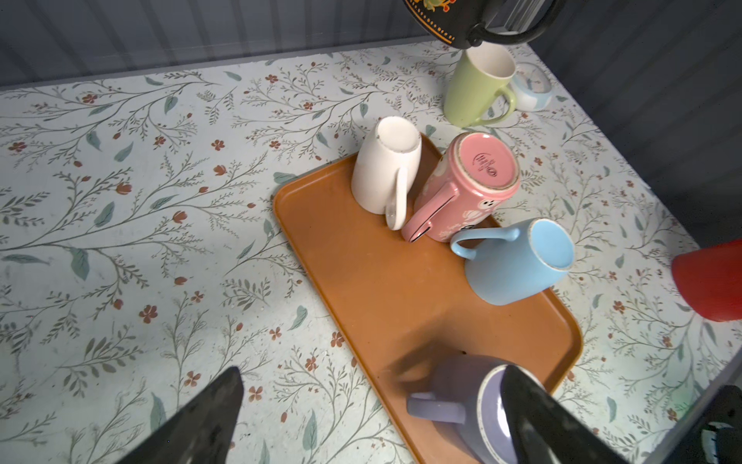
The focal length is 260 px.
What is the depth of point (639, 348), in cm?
36.7
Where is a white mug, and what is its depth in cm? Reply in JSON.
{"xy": [387, 161], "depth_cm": 28.6}
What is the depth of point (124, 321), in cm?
26.3
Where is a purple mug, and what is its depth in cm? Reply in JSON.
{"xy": [462, 400], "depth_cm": 22.5}
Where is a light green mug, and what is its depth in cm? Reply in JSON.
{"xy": [483, 91], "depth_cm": 39.2}
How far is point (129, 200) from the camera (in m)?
0.31
